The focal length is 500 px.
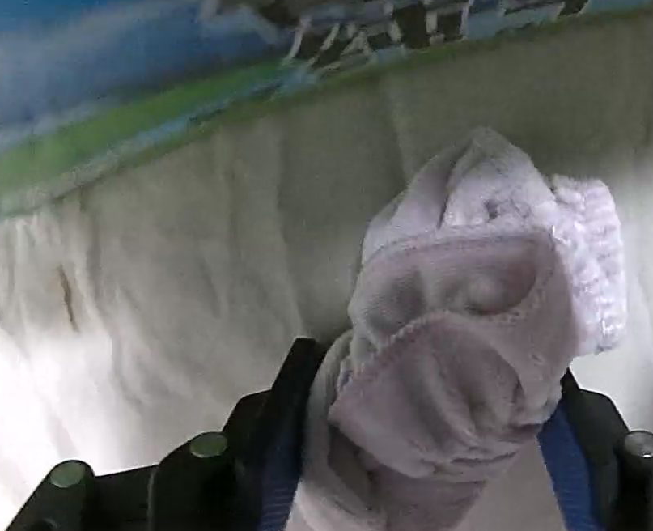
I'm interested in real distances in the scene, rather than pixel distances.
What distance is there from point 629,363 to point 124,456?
0.211 meters

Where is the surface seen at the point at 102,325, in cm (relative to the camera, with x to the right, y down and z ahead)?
(-9.6, 2.7, 19.4)

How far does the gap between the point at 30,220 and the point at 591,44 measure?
243mm

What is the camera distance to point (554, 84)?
0.459 feet

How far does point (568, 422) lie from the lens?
85 mm

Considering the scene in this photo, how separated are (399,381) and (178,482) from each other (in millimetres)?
45

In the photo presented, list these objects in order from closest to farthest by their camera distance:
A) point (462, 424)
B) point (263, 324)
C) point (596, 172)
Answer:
point (462, 424) < point (596, 172) < point (263, 324)

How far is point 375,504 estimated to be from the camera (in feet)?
0.330

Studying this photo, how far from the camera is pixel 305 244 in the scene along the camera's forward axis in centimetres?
16.7

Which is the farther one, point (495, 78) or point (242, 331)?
point (242, 331)

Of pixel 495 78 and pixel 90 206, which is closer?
pixel 495 78

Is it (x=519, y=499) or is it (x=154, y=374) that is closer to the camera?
(x=519, y=499)

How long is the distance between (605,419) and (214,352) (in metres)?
0.137

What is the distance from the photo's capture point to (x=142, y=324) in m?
0.188

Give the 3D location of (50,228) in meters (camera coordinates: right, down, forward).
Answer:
(-0.126, -0.013, 0.198)

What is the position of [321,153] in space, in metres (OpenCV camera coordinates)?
(-0.002, -0.037, 0.162)

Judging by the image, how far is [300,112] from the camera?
0.162 metres

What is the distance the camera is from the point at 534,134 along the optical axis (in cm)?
14.4

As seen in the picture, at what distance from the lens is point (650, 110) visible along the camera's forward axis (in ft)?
0.433

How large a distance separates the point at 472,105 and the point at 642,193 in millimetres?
64

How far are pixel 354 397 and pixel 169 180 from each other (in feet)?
0.393

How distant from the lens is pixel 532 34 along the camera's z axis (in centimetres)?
13.9

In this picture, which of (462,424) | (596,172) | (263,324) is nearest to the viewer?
(462,424)
